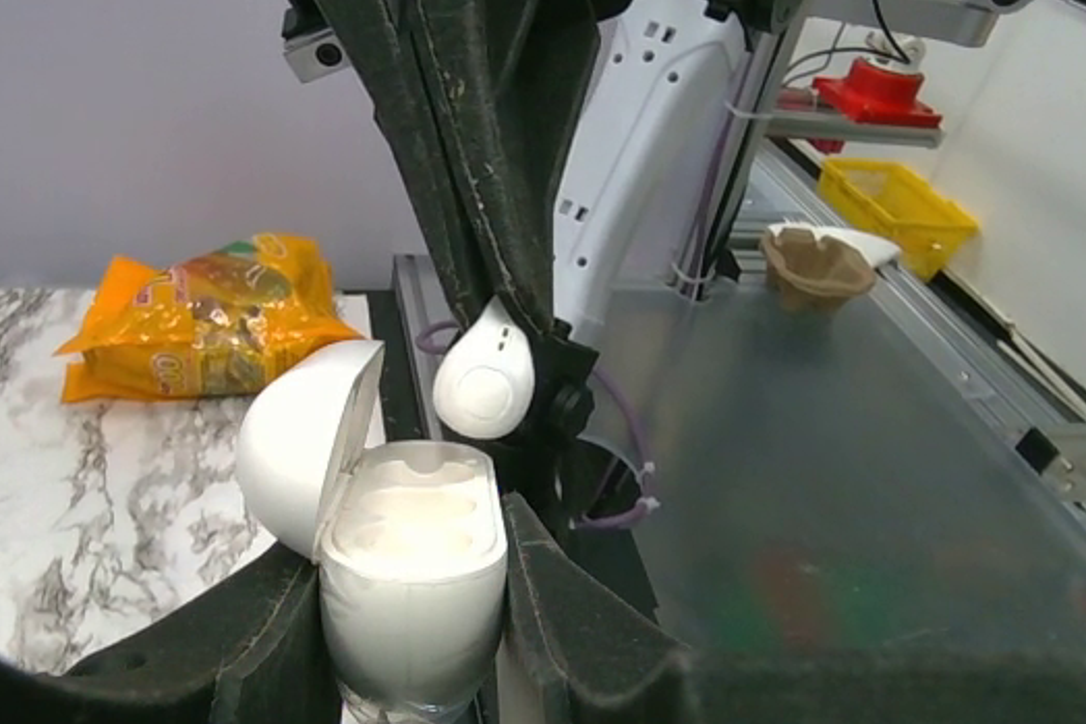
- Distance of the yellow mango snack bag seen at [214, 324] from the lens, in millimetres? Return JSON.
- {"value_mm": 583}
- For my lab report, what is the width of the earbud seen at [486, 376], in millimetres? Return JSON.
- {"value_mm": 16}
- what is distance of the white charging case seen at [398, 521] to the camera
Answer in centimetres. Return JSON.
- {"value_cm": 10.6}
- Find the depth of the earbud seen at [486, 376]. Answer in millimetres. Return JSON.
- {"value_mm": 128}
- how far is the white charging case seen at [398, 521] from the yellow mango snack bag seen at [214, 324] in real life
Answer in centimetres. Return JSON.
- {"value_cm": 51.1}
